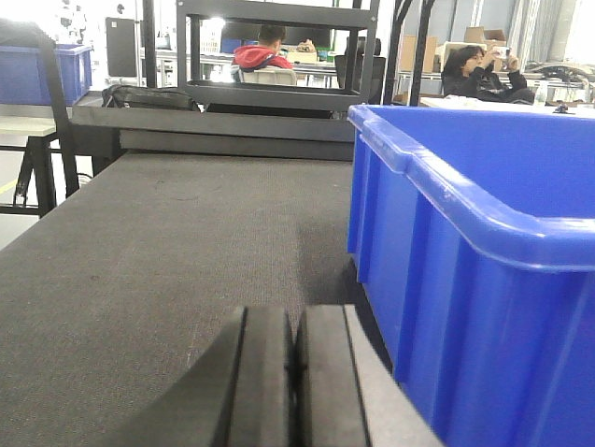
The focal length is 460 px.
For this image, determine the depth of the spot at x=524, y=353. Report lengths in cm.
20.3 centimetres
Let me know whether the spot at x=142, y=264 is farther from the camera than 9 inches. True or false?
true
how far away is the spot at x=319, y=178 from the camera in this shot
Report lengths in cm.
83.0 centimetres
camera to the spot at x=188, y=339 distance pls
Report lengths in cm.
38.0 centimetres
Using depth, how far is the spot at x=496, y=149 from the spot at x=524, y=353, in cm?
35.5 centimetres
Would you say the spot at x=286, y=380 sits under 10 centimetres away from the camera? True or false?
true
